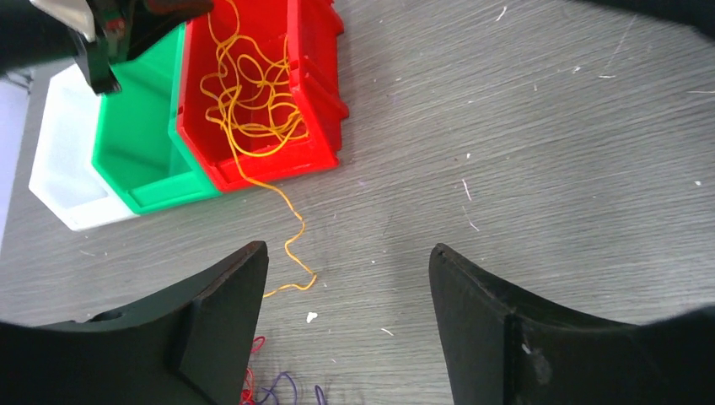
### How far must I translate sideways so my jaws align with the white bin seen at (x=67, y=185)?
33.0 centimeters to the left

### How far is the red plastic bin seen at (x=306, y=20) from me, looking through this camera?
27.3 centimeters

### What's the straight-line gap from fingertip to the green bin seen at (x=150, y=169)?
32.6 centimeters

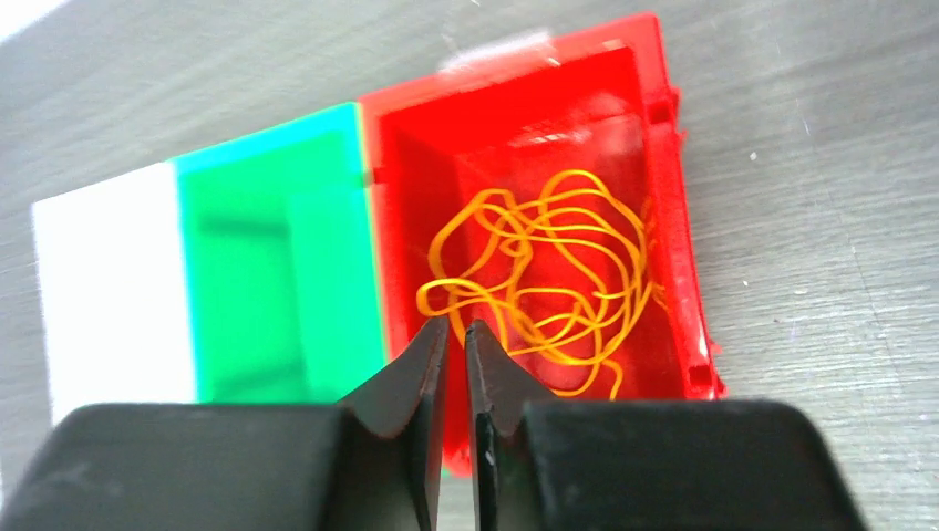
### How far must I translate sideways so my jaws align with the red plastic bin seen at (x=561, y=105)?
4.7 centimeters to the right

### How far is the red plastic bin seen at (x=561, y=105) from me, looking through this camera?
21.2 centimeters

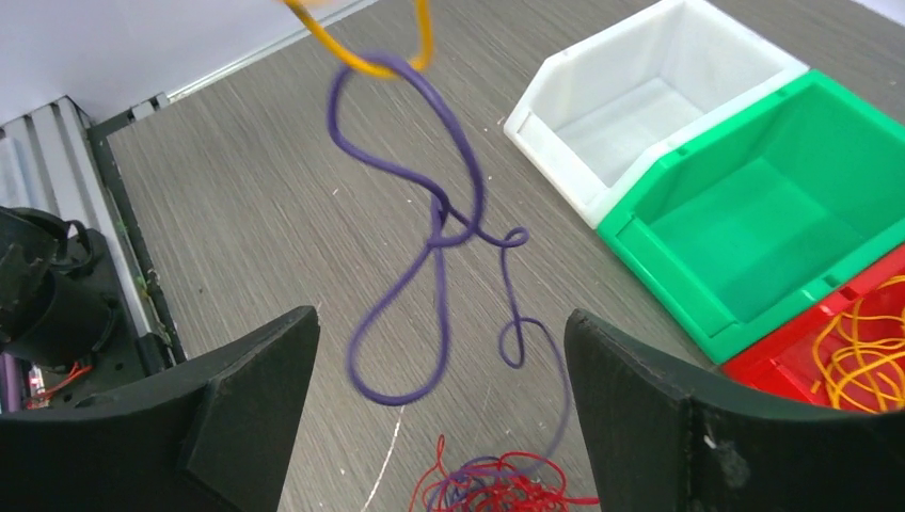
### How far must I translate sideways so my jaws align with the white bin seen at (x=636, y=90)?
18.2 centimeters to the right

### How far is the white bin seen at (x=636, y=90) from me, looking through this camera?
43.0 centimeters

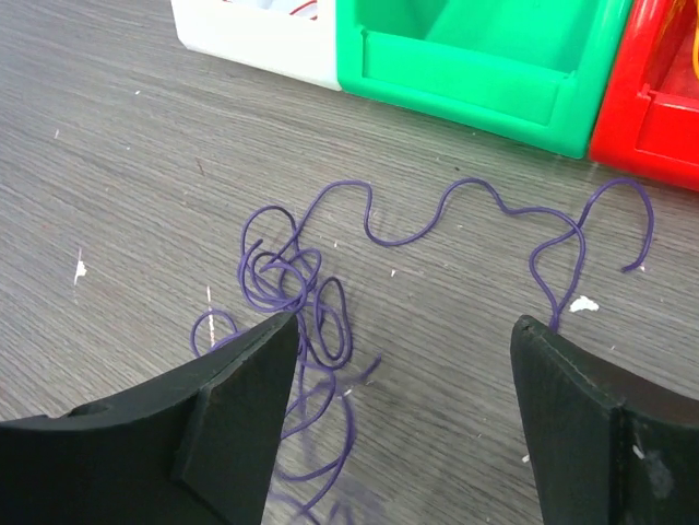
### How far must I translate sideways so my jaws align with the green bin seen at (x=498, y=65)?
3.8 centimeters to the right

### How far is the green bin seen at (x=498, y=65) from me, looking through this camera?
18.3 centimeters

